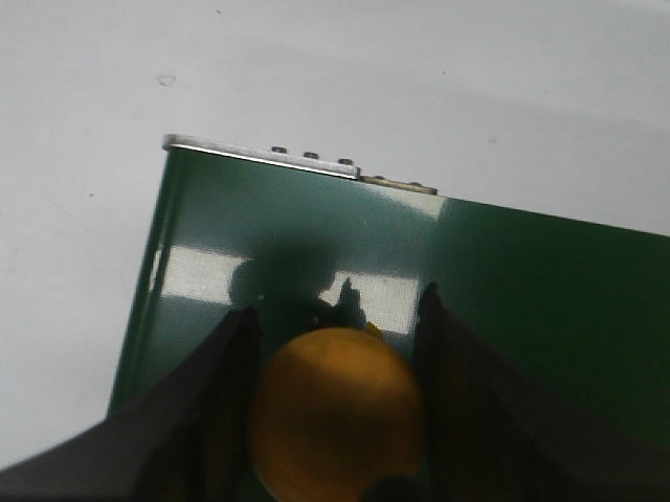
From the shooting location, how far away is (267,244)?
0.20 m

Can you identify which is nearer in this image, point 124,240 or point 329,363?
point 329,363

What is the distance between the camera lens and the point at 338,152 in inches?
10.93

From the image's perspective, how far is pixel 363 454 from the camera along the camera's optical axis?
0.11 metres

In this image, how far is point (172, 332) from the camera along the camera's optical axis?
0.652 ft

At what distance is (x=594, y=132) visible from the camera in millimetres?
291

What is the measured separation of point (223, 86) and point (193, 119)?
24mm

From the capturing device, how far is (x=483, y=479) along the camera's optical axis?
0.09 meters

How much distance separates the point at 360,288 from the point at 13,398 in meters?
0.18

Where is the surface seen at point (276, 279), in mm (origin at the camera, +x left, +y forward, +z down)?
(23, 204, 21)

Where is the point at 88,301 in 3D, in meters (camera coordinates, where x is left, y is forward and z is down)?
(0.124, 0.260, 0.037)

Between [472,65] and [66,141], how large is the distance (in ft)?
0.73

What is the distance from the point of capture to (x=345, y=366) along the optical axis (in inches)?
4.52

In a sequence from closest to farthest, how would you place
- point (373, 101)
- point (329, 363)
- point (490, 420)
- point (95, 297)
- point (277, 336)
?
point (490, 420) < point (329, 363) < point (277, 336) < point (95, 297) < point (373, 101)

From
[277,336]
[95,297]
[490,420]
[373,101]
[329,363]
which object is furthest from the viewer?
[373,101]

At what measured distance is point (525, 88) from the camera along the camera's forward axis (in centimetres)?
29.1

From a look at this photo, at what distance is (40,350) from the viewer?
256 mm

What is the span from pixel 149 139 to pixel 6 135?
0.07m

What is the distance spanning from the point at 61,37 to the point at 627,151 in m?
0.31

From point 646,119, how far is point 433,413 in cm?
26.0

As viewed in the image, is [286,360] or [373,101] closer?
[286,360]

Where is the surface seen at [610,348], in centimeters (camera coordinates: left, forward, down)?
(-11.2, 21.1, 4.9)

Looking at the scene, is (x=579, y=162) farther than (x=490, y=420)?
Yes
